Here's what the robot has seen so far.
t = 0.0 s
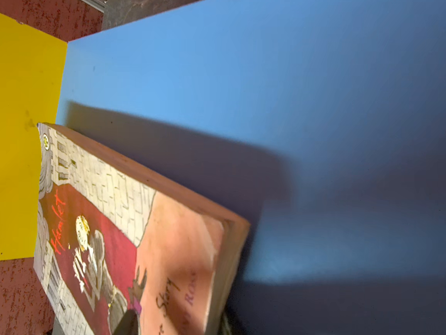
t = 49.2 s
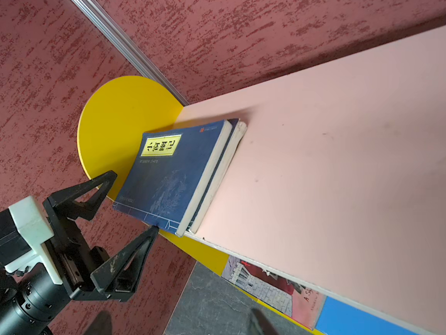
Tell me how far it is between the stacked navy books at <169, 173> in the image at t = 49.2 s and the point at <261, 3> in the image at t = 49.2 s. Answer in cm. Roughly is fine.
Somewhere around 35cm.
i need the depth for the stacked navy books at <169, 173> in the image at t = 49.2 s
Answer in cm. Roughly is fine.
Looks like 31cm.
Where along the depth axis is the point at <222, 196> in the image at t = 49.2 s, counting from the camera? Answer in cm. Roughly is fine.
Its depth is about 27cm.
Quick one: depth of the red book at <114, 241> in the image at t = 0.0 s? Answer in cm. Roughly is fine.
I'd estimate 12cm.
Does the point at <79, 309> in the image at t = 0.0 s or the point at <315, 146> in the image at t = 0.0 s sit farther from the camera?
The point at <79, 309> in the image at t = 0.0 s, I'd say.
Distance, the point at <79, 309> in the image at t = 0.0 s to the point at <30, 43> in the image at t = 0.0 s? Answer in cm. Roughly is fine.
Best guess: 21cm.
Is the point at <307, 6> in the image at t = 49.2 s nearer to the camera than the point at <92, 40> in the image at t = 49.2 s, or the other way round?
The point at <307, 6> in the image at t = 49.2 s, I think.
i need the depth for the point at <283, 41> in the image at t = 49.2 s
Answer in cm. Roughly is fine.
Its depth is about 54cm.
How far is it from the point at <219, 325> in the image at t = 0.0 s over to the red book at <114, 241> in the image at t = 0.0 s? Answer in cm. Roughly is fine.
~7cm
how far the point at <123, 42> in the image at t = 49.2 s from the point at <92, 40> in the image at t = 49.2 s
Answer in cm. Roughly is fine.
It comes to 8cm.
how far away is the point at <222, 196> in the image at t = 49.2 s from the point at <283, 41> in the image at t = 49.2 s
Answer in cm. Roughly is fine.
Around 39cm.
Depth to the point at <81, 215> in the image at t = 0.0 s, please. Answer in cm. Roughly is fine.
It's roughly 15cm from the lens.
